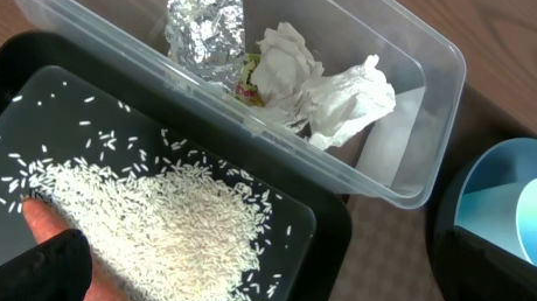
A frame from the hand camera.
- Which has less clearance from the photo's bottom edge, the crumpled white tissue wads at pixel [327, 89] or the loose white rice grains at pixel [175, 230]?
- The loose white rice grains.
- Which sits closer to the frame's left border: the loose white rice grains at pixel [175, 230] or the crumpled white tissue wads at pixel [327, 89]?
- The loose white rice grains.
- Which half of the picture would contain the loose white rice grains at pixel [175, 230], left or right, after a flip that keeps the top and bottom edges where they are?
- Right.
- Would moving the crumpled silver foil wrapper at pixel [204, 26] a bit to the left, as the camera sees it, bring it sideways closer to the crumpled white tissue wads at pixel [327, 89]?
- No.
